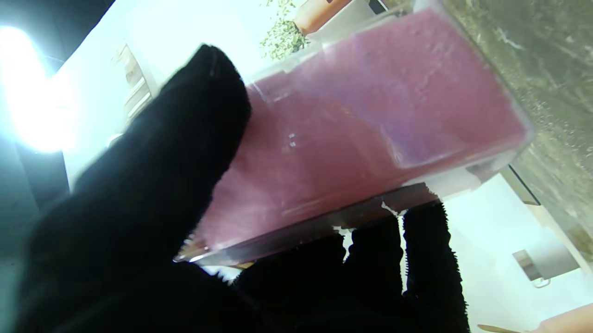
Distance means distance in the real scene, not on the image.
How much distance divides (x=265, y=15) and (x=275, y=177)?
27.87 inches

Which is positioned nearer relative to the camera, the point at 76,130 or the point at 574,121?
the point at 574,121

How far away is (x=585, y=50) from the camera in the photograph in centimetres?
14.1

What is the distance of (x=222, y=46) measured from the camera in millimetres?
707

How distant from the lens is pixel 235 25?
69.5cm

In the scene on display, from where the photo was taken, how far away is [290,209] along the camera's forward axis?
0.270 ft

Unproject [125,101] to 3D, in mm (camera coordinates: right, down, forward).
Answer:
(-558, -219, 801)

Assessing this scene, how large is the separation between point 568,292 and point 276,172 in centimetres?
54.4

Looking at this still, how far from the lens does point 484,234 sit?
0.430m

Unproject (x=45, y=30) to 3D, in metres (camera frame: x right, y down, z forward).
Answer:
(-2.502, -1.378, 2.428)

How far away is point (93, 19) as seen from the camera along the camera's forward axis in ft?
8.916

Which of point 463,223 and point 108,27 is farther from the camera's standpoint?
point 108,27

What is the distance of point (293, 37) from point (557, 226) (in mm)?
628

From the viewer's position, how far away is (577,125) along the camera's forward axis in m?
0.185

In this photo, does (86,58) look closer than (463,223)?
No

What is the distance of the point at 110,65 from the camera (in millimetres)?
849

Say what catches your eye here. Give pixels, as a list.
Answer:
- clear wall (371, 115)

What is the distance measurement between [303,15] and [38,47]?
10.355 ft
